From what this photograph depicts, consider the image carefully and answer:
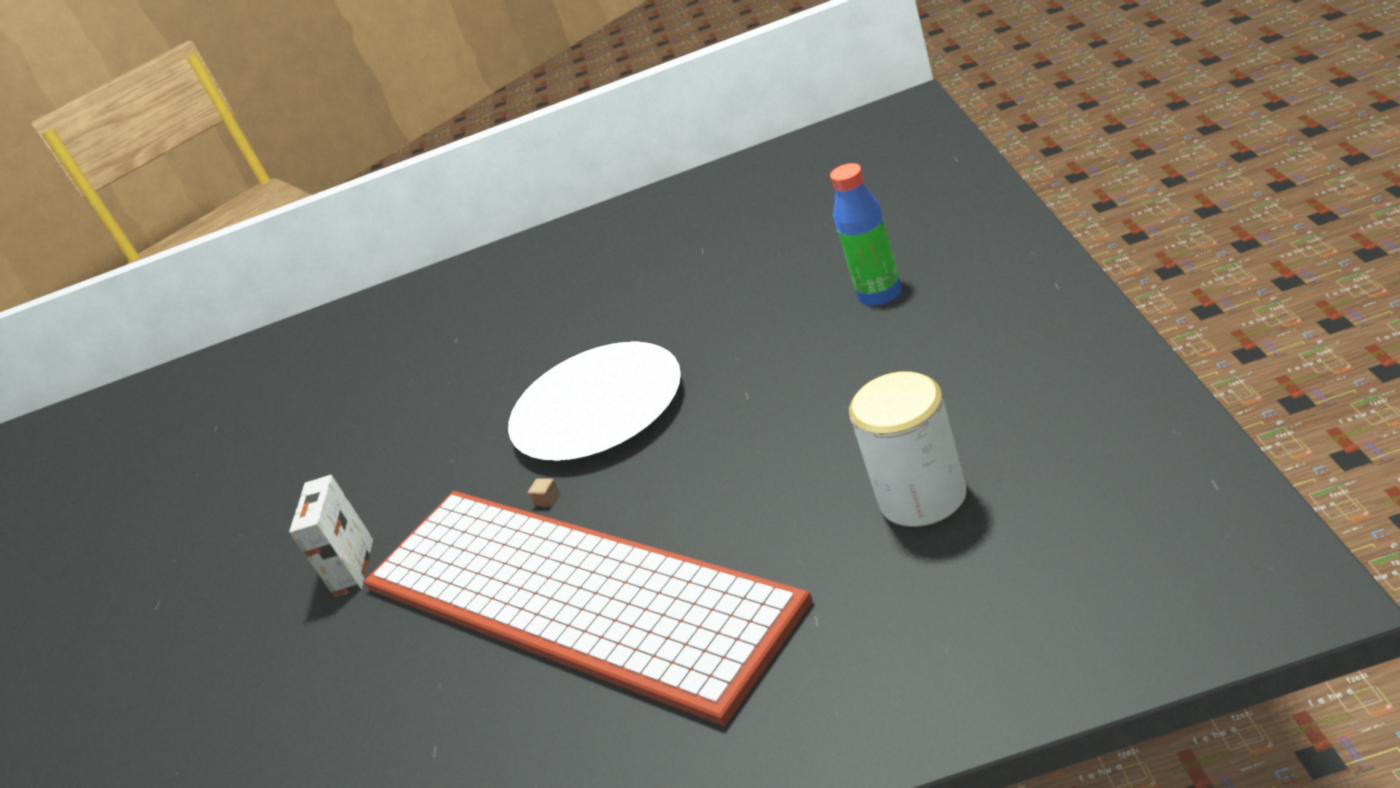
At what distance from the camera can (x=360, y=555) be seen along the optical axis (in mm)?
1212

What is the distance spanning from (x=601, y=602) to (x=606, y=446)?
0.21 m

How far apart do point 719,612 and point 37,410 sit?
1.24 m

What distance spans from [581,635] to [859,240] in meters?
0.49

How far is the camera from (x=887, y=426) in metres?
0.96

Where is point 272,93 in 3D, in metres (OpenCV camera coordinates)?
(-1.441, -1.013, 4.183)

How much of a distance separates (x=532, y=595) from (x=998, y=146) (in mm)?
2352

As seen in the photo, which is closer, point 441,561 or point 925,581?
point 925,581

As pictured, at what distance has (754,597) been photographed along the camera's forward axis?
3.251ft

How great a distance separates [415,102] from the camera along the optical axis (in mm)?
4499

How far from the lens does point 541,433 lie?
1290 millimetres

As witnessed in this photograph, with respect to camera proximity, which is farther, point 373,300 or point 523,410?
point 373,300

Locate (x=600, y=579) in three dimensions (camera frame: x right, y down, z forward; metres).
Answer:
(-0.086, 0.160, 1.067)

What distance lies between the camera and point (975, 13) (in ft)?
12.49

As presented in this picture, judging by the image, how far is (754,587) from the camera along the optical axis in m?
1.00

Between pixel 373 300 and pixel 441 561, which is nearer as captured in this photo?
pixel 441 561

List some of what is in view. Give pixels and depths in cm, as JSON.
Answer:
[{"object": "bottle", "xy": [864, 238], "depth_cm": 124.8}, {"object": "keyboard", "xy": [596, 602], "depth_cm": 104.6}]

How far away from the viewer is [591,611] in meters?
1.04
